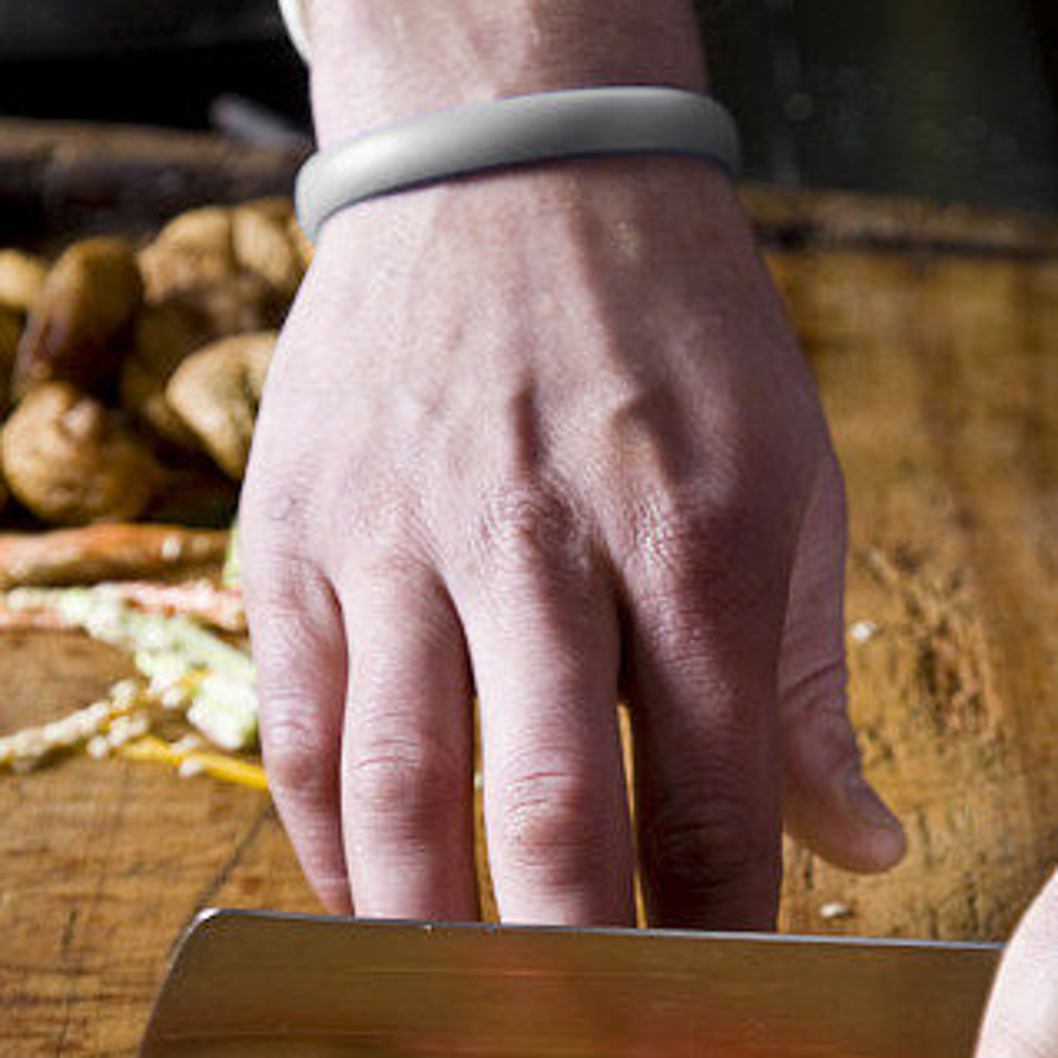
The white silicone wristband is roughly 0.5 inches across.
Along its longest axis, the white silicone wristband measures 3.0 inches.
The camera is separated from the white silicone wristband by 22.0 inches.
